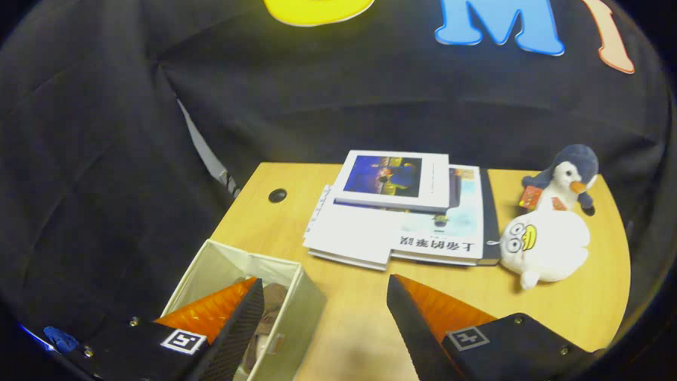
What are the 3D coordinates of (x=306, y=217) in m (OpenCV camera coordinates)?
(-0.078, 0.077, 0.604)

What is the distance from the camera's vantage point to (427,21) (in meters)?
0.393

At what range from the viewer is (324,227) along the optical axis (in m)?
0.477

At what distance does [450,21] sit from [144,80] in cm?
96.4

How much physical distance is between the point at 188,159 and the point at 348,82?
2.306 feet

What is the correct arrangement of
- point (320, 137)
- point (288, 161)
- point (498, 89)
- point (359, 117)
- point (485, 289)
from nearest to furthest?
point (485, 289) < point (498, 89) < point (359, 117) < point (320, 137) < point (288, 161)

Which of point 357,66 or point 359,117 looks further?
point 359,117

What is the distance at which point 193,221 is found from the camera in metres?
0.892

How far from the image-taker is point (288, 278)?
0.375m

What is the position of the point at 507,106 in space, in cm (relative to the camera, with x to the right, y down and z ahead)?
(41.5, -23.0, 47.1)

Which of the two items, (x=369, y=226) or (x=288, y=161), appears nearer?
(x=369, y=226)

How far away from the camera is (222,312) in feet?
0.314

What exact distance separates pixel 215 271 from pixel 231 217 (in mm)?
288

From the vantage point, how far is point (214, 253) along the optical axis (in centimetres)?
38.8

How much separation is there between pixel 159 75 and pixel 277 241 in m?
0.815

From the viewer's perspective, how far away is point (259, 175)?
783 mm

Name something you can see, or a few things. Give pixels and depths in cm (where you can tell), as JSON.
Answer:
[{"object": "penguin plush", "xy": [566, 179]}, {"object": "wooden table", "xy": [357, 357], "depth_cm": 32.9}]

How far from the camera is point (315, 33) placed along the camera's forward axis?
0.491 m
